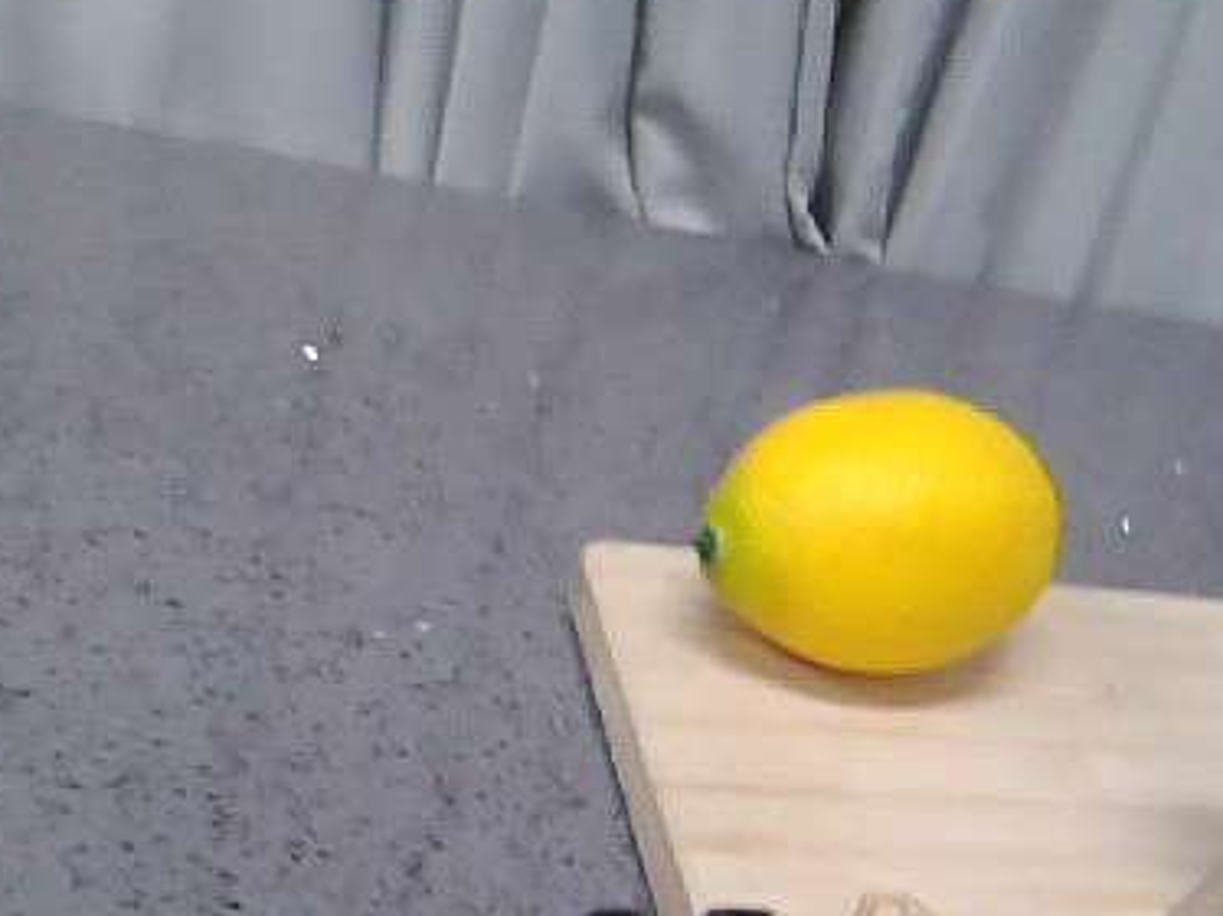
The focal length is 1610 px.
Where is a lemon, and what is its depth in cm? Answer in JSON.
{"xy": [884, 531], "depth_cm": 34.4}
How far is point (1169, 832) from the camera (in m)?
0.35
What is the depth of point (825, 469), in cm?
34.9
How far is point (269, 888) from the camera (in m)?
0.30
